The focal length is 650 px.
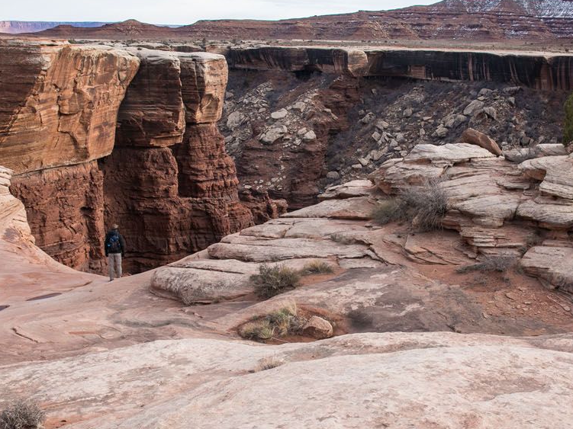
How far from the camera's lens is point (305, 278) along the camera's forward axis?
10.3 metres

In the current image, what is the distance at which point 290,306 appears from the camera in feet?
28.8

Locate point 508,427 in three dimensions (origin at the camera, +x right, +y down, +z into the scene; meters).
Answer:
(1.34, 1.29, 3.78)

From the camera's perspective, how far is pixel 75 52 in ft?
59.2

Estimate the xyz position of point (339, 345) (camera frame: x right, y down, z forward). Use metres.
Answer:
(0.50, 1.23, 6.07)

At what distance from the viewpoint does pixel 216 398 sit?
4646 mm

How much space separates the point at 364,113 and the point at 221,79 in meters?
17.7

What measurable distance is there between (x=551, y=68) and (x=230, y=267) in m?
26.6

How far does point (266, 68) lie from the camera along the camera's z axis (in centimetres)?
4743

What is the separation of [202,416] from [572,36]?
77.9 metres

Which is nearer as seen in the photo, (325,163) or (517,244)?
(517,244)

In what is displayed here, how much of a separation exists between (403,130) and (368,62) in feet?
22.6

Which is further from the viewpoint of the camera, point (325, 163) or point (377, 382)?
point (325, 163)

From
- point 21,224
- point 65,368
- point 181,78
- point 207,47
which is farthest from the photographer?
point 207,47

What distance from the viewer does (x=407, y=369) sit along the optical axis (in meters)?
4.65

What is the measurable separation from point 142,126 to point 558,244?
15.1 m

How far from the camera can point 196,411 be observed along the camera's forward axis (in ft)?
14.5

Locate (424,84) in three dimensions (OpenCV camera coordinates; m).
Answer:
(8.35, -7.81, 39.28)

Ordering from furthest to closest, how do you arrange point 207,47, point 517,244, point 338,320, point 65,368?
point 207,47 > point 517,244 > point 338,320 > point 65,368

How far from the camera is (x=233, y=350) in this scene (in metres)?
6.47

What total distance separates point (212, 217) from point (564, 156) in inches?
561

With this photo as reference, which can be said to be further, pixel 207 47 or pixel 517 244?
pixel 207 47

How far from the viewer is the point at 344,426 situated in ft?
12.4
